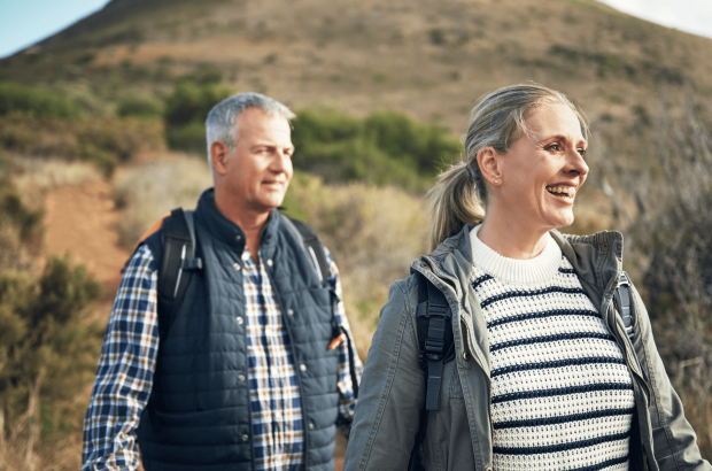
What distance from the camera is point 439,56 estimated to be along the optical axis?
5172cm

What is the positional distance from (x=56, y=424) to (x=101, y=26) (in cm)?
7532

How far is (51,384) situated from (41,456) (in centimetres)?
87

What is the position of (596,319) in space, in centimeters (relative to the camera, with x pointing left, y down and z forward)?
(-79, 28, 173)

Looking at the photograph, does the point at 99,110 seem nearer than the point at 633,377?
No

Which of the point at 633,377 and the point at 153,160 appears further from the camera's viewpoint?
the point at 153,160

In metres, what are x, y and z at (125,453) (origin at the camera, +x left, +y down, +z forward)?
(0.84, 0.79, 1.91)

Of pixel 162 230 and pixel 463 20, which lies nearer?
pixel 162 230

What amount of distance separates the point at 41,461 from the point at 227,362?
268cm

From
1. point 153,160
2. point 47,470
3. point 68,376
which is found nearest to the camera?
point 47,470

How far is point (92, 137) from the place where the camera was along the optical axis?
59.9 feet

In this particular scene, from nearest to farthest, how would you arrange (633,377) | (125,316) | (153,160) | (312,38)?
(633,377), (125,316), (153,160), (312,38)

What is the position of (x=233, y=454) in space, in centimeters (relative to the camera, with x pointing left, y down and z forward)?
(49, 87, 209)

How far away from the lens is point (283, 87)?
1783 inches

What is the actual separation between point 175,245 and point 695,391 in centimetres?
376

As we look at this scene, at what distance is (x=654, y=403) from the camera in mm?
1662

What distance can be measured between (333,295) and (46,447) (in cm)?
286

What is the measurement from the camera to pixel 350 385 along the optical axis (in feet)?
8.34

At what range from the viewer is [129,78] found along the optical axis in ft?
145

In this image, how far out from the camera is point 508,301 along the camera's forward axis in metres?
1.68

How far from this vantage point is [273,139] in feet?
8.24

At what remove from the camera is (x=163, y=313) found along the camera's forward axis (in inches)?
84.7

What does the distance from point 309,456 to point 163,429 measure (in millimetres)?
611
